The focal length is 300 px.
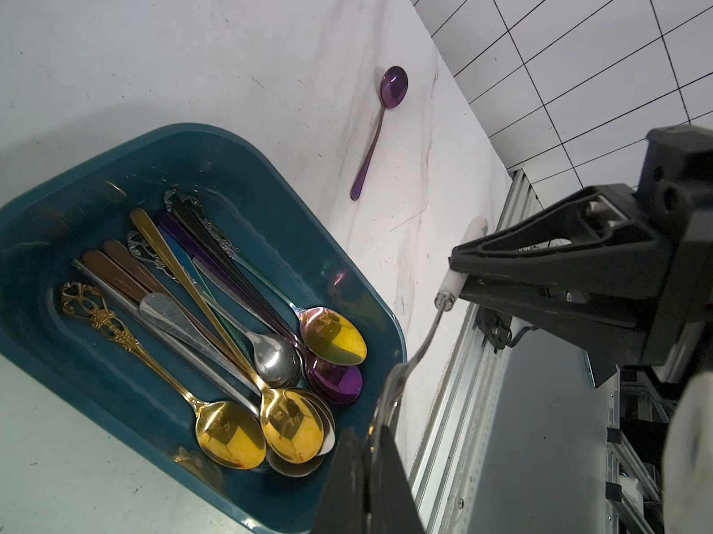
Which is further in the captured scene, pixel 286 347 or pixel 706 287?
pixel 286 347

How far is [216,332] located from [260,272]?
0.055 metres

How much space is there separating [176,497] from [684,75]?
0.771m

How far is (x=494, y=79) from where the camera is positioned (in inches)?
22.14

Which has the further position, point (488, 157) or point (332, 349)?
point (488, 157)

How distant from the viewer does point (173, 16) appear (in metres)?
0.261

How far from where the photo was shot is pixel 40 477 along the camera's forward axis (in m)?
0.169

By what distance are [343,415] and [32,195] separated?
0.236 metres

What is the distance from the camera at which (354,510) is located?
61 millimetres

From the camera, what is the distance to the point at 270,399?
0.732ft

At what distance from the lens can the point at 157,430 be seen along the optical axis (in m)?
0.193

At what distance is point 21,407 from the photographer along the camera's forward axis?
0.555ft

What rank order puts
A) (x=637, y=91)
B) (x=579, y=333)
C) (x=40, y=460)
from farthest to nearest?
1. (x=637, y=91)
2. (x=40, y=460)
3. (x=579, y=333)

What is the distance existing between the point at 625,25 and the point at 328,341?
0.604 metres

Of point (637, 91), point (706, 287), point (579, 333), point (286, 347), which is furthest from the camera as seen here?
point (637, 91)

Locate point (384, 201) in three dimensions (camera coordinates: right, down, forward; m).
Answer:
(0.036, -0.077, 0.377)

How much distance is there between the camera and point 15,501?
0.531 ft

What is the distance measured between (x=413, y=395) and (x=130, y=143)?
330 millimetres

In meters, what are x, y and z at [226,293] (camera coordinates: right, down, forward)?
(-0.101, 0.020, 0.236)

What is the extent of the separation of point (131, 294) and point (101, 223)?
0.144 feet

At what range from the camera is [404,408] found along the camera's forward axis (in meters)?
0.334

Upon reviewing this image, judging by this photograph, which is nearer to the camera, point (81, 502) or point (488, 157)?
point (81, 502)

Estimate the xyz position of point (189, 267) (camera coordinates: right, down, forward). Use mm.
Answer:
(-120, 1, 220)
